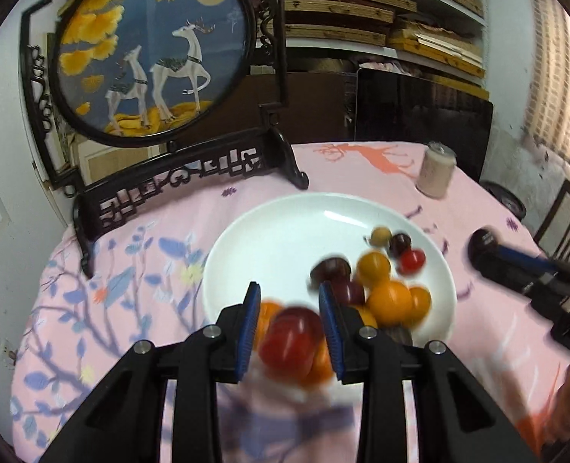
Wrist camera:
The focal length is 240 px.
What's the length of the vector from the spot at pixel (168,370) to the blurred red-and-orange round fruit at (294,341)? -> 84mm
Distance from the spot at pixel (334,341) to the spot at pixel (300,38)? -> 1123mm
Is it the case that the spot at pixel (211,406) is closer to the camera than the blurred red-and-orange round fruit at (294,341)? Answer yes or no. -> yes
how far away is the spot at pixel (322,48) from the camera in this shot -> 867mm
Give the depth of the spot at pixel (334,341) relative to the camera. -> 82mm
Please give distance of the spot at pixel (252,138) from the spot at pixel (322,48). -> 907mm
How much more distant from the viewpoint is the spot at pixel (371,35) than the spot at pixel (252,138)? -> 379mm
Is the spot at pixel (300,38) located more distant from the camera compared to the spot at pixel (168,370)? Answer yes or no. -> yes
